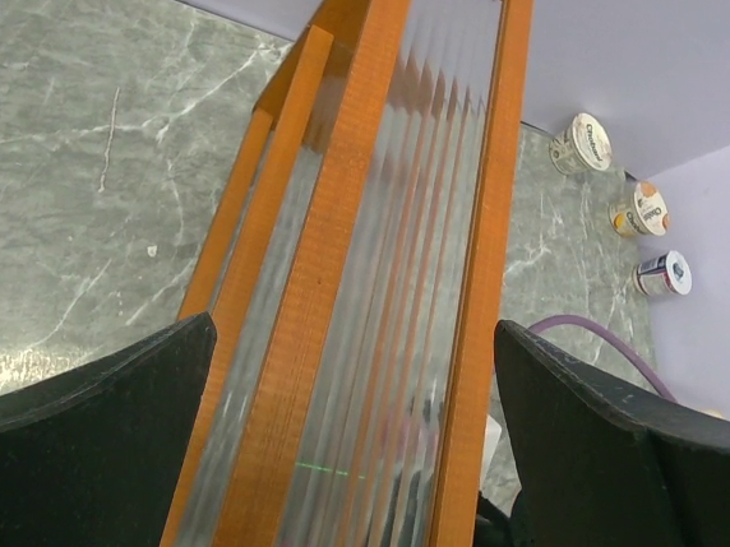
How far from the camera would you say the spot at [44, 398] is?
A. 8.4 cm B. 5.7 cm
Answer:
A. 8.4 cm
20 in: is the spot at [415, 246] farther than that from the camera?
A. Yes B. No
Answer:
B. No
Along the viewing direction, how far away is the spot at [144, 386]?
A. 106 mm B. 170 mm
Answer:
A. 106 mm
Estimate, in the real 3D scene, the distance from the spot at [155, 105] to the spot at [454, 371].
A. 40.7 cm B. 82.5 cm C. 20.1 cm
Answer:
A. 40.7 cm
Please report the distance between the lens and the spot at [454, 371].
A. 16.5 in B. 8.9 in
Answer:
B. 8.9 in
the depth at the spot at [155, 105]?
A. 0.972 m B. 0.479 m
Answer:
B. 0.479 m
